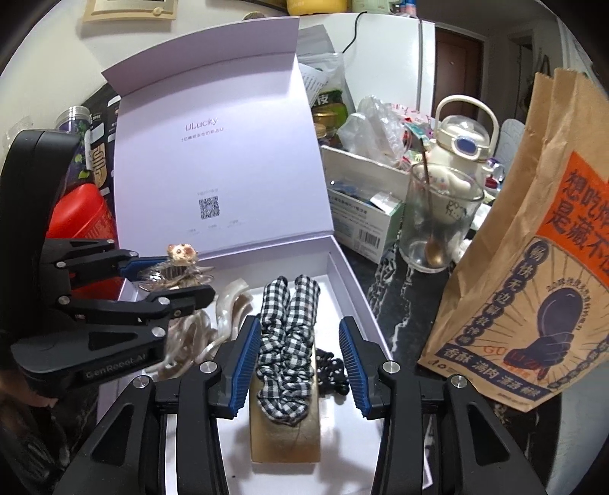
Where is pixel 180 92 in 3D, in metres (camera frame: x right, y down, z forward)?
(-0.130, -0.183, 0.183)

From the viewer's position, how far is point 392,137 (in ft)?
0.87

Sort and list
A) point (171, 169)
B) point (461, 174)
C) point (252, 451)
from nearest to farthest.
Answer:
point (252, 451)
point (171, 169)
point (461, 174)

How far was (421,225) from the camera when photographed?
0.22 m

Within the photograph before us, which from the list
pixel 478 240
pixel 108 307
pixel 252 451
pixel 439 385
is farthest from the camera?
pixel 478 240

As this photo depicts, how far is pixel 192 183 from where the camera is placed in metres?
0.20

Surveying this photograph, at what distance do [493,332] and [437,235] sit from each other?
0.13m

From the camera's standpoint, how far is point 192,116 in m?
0.19

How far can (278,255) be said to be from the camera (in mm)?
222

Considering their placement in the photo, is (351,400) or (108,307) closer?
(108,307)

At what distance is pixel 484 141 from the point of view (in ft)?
0.67

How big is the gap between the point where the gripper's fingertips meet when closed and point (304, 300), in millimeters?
18

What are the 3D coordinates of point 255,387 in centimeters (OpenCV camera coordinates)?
(-2.6, 7.6, 12.4)

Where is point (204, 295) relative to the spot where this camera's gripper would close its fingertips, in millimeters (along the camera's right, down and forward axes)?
(-68, -12, 26)

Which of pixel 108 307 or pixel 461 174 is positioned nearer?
pixel 108 307

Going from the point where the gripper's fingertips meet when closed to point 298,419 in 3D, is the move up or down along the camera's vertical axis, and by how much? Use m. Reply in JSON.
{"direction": "down", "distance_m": 0.060}

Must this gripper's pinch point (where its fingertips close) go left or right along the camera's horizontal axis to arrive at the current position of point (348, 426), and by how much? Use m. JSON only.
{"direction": "right", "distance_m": 0.037}

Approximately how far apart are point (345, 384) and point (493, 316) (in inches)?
4.54

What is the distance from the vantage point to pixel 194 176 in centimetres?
19.6

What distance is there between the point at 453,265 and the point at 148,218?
35.7cm

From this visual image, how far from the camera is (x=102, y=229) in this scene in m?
0.17

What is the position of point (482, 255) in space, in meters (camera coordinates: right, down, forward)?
(0.133, -0.003, 0.134)

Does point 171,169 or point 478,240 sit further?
point 171,169

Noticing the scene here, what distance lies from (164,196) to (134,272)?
9.0 cm

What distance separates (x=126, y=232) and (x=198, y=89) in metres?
0.17

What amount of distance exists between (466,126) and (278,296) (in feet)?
1.03

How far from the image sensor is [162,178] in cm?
19.2
